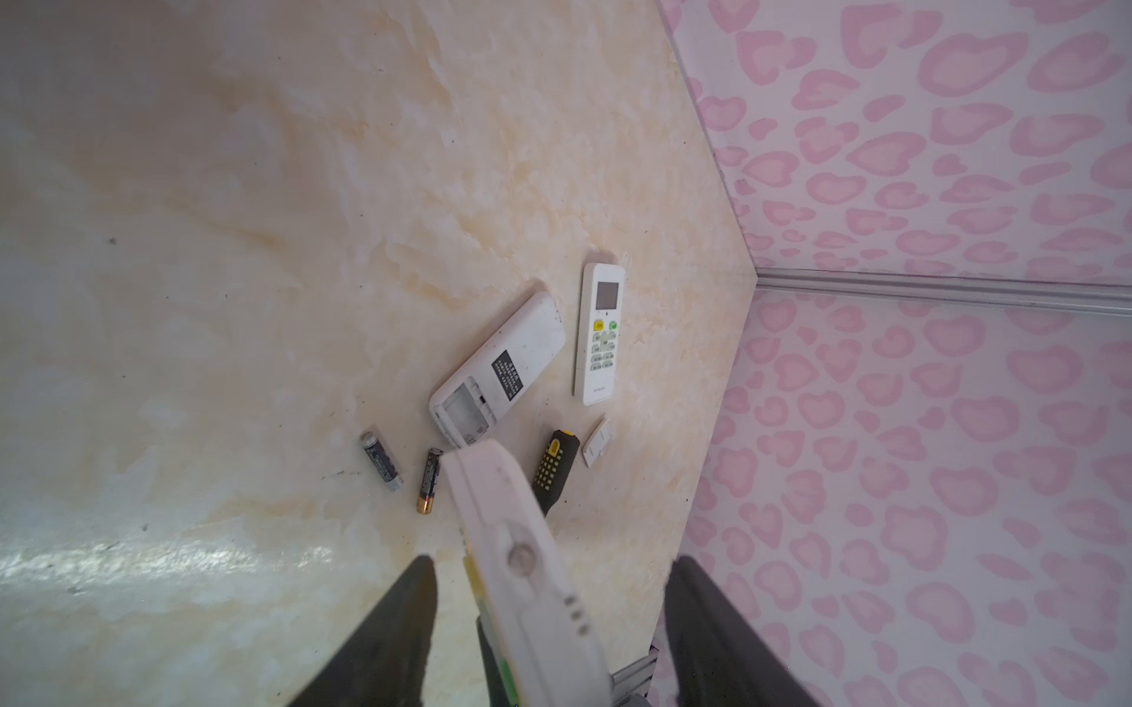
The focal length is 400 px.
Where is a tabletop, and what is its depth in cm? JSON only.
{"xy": [245, 245], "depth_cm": 18.8}
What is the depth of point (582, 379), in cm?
39.0
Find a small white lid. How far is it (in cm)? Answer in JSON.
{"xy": [597, 439], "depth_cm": 44.9}
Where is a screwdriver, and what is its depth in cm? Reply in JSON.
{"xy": [555, 469], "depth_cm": 36.6}
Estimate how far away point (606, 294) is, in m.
0.390
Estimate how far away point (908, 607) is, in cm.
59.4
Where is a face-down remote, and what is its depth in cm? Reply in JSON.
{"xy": [499, 367], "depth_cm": 29.7}
